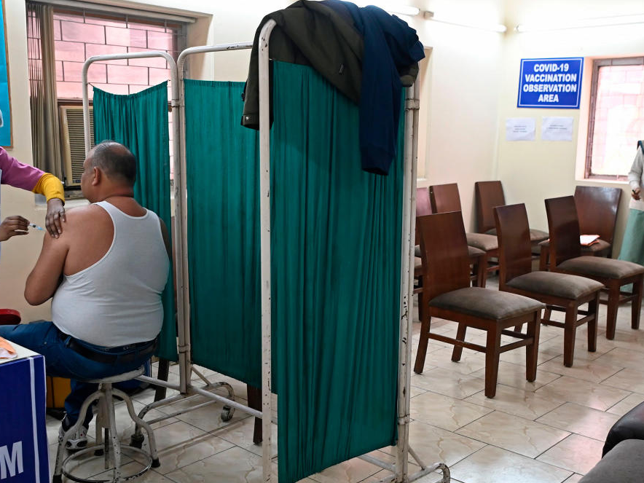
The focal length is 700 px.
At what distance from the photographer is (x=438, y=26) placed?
20.0ft

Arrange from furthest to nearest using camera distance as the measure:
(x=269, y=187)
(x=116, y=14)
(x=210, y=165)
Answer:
1. (x=116, y=14)
2. (x=210, y=165)
3. (x=269, y=187)

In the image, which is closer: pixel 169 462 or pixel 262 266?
pixel 262 266

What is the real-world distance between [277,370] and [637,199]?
184 inches

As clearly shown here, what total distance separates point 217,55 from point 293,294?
8.72 feet

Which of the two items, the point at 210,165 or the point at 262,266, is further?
the point at 210,165

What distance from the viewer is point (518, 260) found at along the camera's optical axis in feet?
14.8

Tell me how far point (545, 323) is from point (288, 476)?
117 inches

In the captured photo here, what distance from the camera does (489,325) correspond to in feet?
12.3

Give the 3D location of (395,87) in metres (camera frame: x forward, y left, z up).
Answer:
(2.24, -0.23, 0.49)

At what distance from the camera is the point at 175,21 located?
426 centimetres

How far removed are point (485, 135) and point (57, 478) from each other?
5.24 metres

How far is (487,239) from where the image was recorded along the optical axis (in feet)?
19.2

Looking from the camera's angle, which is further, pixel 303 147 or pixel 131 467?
pixel 131 467

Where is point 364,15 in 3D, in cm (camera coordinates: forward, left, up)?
(216, -13, 69)

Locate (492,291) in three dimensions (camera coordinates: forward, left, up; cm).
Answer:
(406, -96, -29)

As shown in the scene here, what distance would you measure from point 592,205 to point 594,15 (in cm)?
163

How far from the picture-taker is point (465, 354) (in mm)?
4538

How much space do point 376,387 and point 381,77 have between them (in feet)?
3.49

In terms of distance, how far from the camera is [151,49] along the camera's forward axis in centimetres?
432

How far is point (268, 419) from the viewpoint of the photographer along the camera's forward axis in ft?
6.90

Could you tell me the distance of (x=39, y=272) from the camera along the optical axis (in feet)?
8.23

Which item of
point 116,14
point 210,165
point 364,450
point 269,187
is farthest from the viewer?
point 116,14
